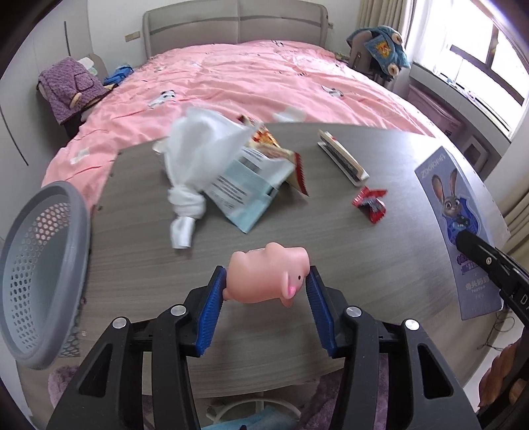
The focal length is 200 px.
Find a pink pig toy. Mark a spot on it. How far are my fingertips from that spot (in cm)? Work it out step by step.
Where the fingertips would meet: at (265, 279), depth ≈ 13.1 cm
Pink pig toy: at (274, 271), depth ≈ 9.9 cm
Forward = object depth - fingertip depth = 9.9 - 13.1 = -3.2 cm
Right of the fingertips ≈ 0.5 cm
Down from the fingertips ≈ -1.3 cm
Total distance = √(forward² + right² + down²) = √((-3.2)² + 0.5² + (-1.3)²) = 3.5 cm
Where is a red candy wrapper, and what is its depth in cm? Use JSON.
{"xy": [368, 199], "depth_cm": 18.9}
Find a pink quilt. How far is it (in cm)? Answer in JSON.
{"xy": [256, 79], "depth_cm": 56.0}
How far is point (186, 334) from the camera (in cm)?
6.6
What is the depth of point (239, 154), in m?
0.17
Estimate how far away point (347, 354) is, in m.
0.06
